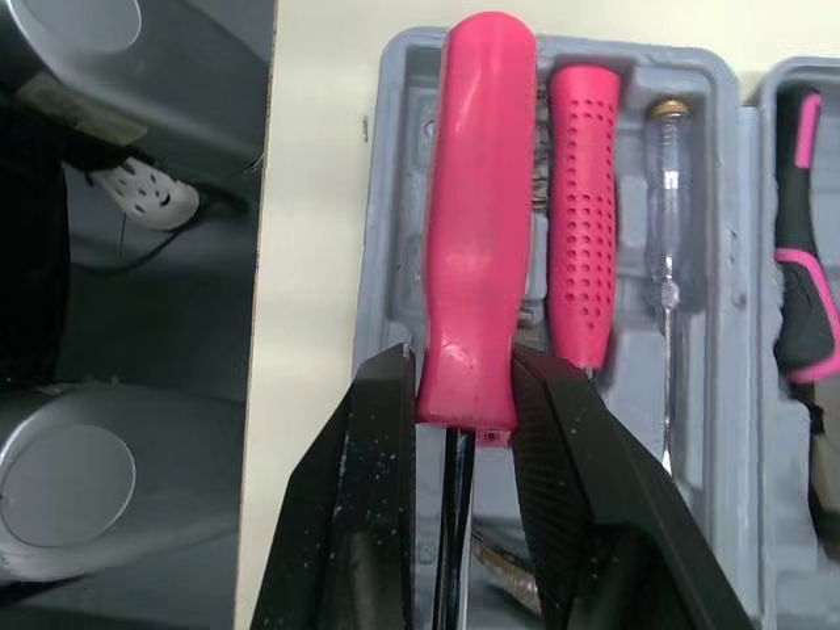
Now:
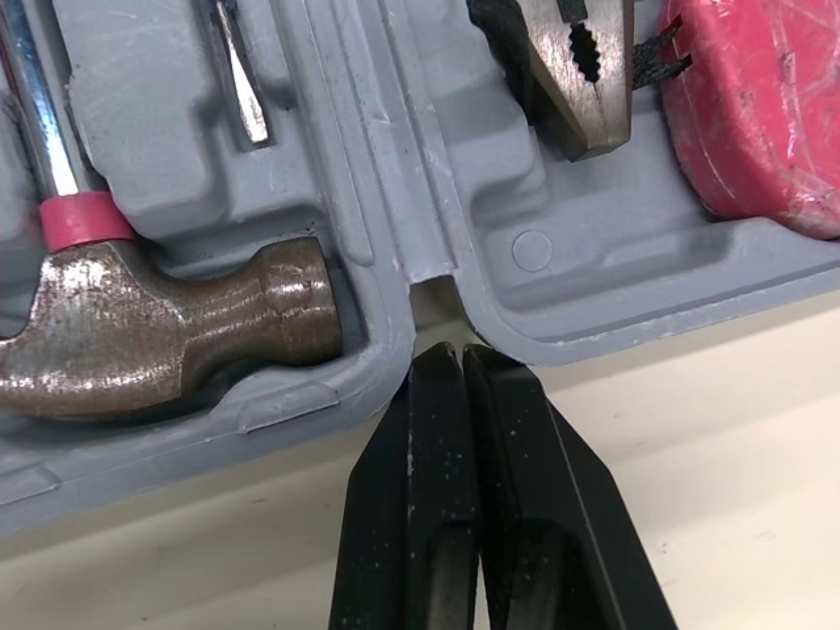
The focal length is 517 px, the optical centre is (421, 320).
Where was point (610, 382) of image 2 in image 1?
out of view
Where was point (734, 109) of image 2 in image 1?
out of view
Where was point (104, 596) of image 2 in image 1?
out of view
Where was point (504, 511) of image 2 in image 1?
on the gripper
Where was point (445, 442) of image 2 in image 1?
on the gripper
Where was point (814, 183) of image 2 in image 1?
out of view
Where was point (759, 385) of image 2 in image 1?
out of view
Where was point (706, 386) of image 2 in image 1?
out of view
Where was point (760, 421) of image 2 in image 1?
out of view
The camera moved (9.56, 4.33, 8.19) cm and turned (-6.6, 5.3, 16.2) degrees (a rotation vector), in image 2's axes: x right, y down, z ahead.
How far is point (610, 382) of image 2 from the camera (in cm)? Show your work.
Match in image 1: out of view, so can't triangulate
Depth by eye: about 10.9 cm
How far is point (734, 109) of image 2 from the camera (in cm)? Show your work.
Match in image 1: out of view, so can't triangulate
Depth by eye: about 9.6 cm
